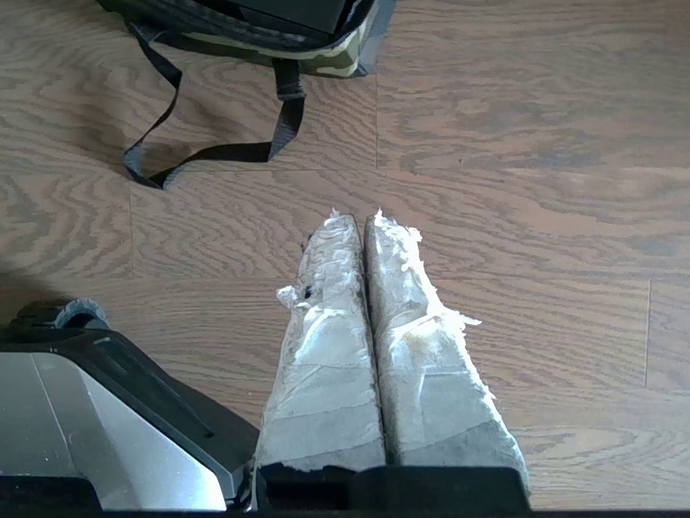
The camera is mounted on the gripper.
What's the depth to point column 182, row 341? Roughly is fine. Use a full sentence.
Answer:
Point column 182, row 341 appears at a camera distance of 60 centimeters.
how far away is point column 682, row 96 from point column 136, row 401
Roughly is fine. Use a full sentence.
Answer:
The distance separating point column 136, row 401 and point column 682, row 96 is roughly 64 centimeters.
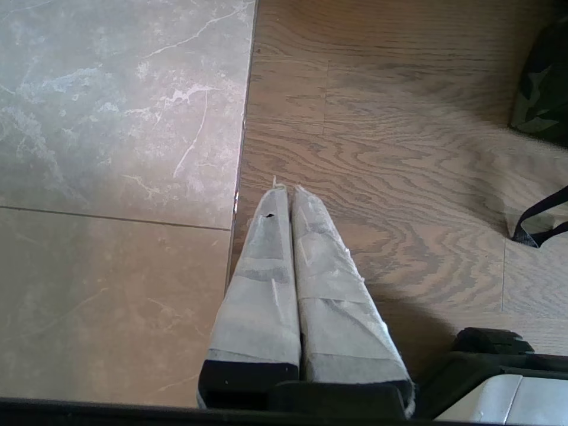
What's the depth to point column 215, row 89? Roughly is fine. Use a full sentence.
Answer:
Point column 215, row 89 appears at a camera distance of 62 centimeters.
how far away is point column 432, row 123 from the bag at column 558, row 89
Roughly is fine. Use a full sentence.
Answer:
The distance separating the bag at column 558, row 89 and point column 432, row 123 is roughly 16 centimeters.
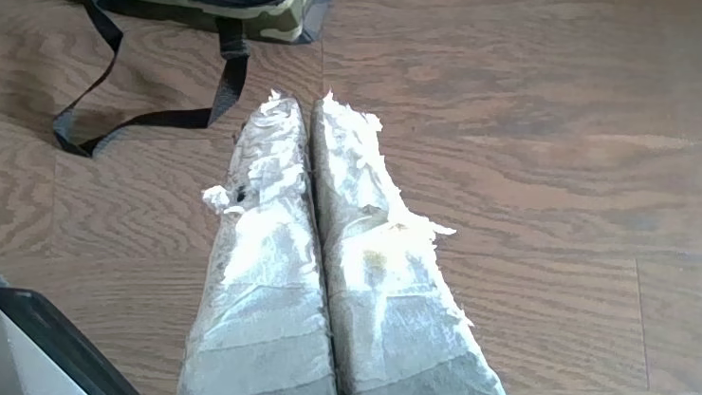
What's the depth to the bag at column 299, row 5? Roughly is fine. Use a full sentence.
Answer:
The bag at column 299, row 5 appears at a camera distance of 56 centimeters.
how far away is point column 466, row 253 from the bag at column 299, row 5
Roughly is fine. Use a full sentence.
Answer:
The distance separating the bag at column 299, row 5 and point column 466, row 253 is roughly 31 centimeters.
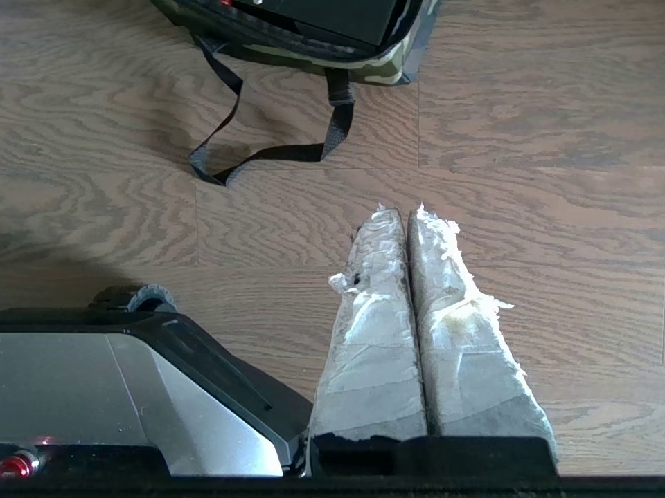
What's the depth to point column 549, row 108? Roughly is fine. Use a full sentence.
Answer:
Point column 549, row 108 appears at a camera distance of 54 centimeters.
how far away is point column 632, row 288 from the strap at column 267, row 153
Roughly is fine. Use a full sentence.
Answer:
The distance separating the strap at column 267, row 153 and point column 632, row 288 is roughly 50 centimeters.
